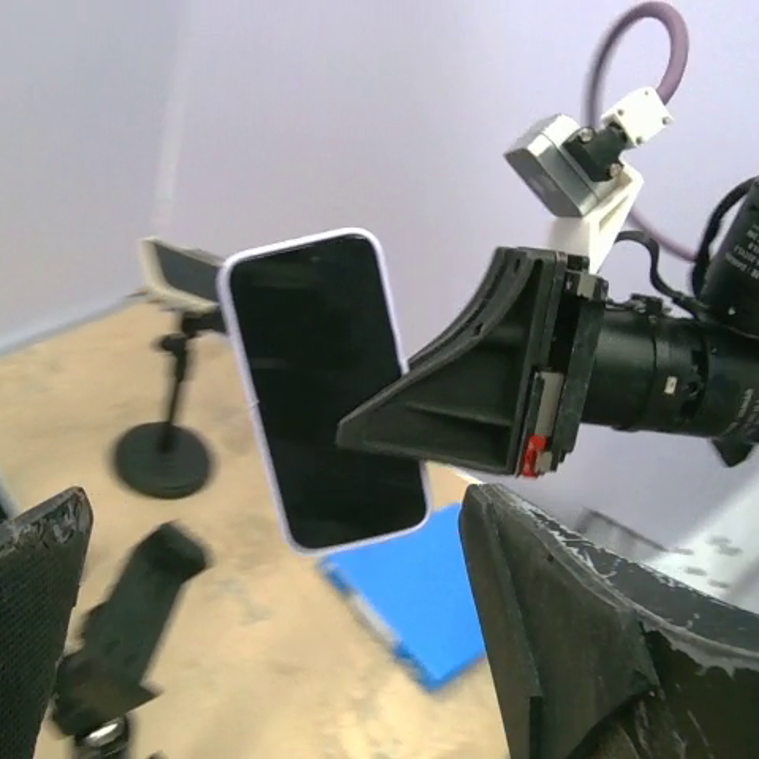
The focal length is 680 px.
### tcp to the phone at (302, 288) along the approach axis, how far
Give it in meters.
0.159 m.

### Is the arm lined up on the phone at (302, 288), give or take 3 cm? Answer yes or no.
No.

